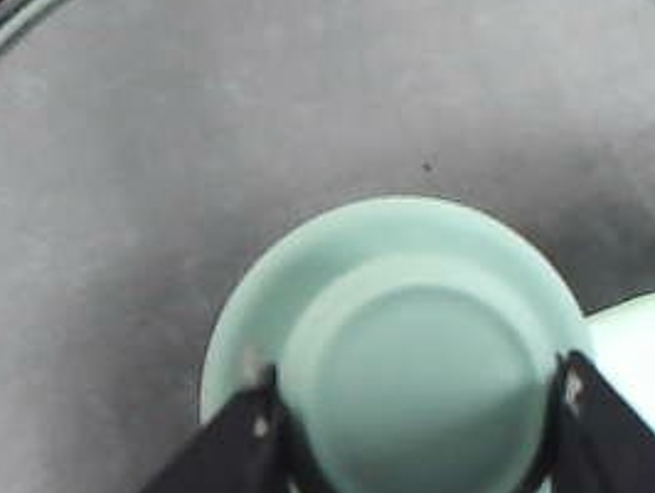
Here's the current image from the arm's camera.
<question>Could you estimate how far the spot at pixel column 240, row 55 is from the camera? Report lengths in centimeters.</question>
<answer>46.3 centimeters</answer>
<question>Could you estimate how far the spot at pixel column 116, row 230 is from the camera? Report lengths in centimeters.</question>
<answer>45.2 centimeters</answer>
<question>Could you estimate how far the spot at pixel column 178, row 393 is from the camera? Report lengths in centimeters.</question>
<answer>43.9 centimeters</answer>
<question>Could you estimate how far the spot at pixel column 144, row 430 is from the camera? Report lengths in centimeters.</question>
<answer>43.4 centimeters</answer>
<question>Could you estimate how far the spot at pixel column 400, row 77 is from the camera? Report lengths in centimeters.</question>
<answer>46.4 centimeters</answer>
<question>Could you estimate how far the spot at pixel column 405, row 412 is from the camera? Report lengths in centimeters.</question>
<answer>11.1 centimeters</answer>
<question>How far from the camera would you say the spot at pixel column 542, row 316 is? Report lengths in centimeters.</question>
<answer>11.6 centimeters</answer>
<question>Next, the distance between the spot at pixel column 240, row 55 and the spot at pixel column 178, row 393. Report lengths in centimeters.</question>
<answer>13.8 centimeters</answer>
